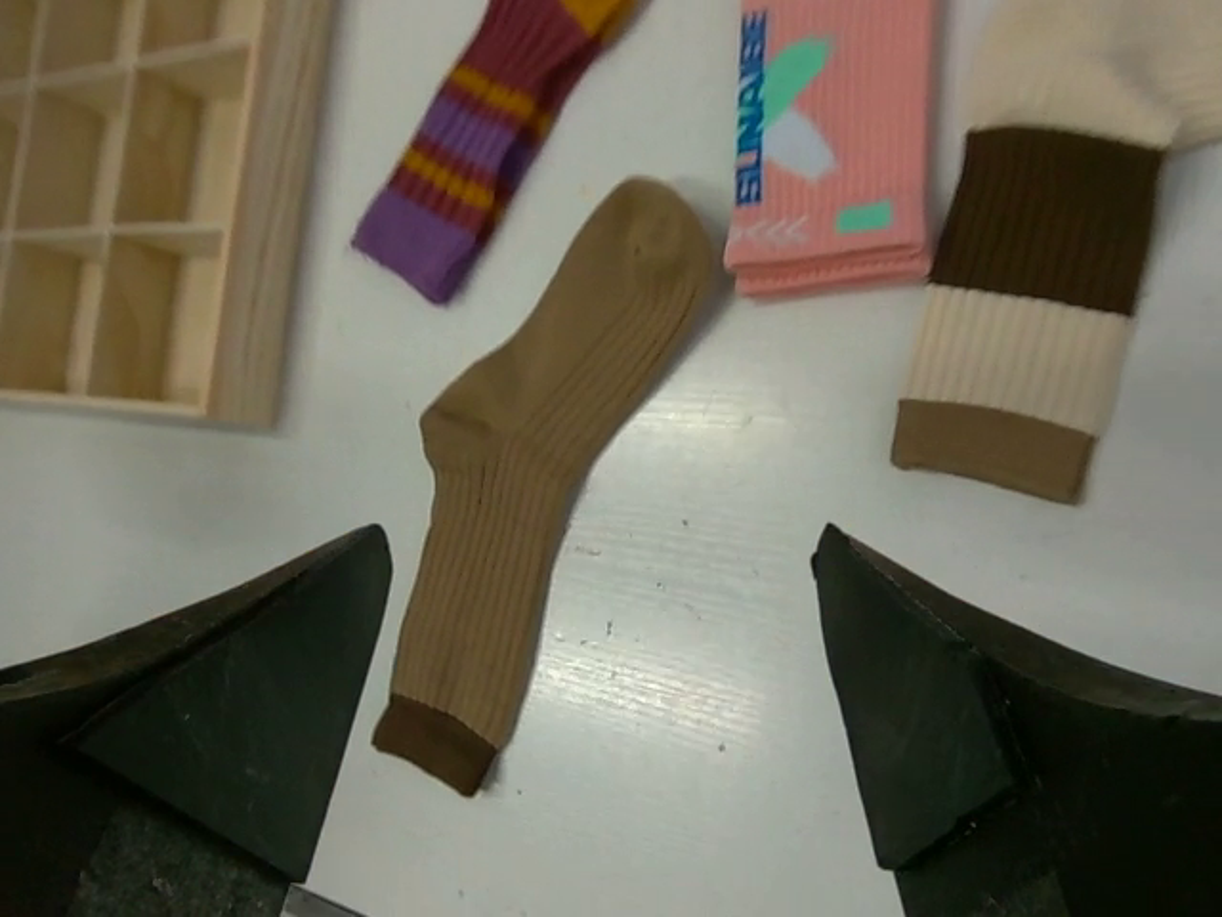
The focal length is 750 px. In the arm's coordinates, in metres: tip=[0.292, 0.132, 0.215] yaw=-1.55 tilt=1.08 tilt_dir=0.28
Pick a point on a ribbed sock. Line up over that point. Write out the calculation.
Ribbed sock: pixel (426, 228)
Where the gripper would land: (813, 556)
Gap right in the image ≈ -0.196 m
Gap up in the image ≈ 0.177 m
Image right, in the arm's axes = (cos(yaw), sin(yaw)) = (cos(-1.55), sin(-1.55)) = (0.021, -1.000)
Image up, in the arm's axes = (-sin(yaw), cos(yaw)) = (1.000, 0.021)
Move = gap right × image right + gap up × image up = -0.196 × (0.021, -1.000) + 0.177 × (1.000, 0.021) = (0.173, 0.200) m
New position = tip + move = (0.292, 0.132) + (0.173, 0.200) = (0.465, 0.332) m
Length of the move = √(0.173² + 0.200²) = 0.264 m
Lined up before moving (within 0.02 m)? 0.264 ≥ 0.02, so no
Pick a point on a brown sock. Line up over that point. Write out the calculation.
Brown sock: pixel (516, 434)
Where the gripper would land: (813, 556)
Gap right in the image ≈ -0.145 m
Gap up in the image ≈ 0.062 m
Image right, in the arm's axes = (cos(yaw), sin(yaw)) = (cos(-1.55), sin(-1.55)) = (0.021, -1.000)
Image up, in the arm's axes = (-sin(yaw), cos(yaw)) = (1.000, 0.021)
Move = gap right × image right + gap up × image up = -0.145 × (0.021, -1.000) + 0.062 × (1.000, 0.021) = (0.059, 0.146) m
New position = tip + move = (0.292, 0.132) + (0.059, 0.146) = (0.351, 0.278) m
Length of the move = √(0.059² + 0.146²) = 0.157 m
Lined up before moving (within 0.02 m)? 0.157 ≥ 0.02, so no
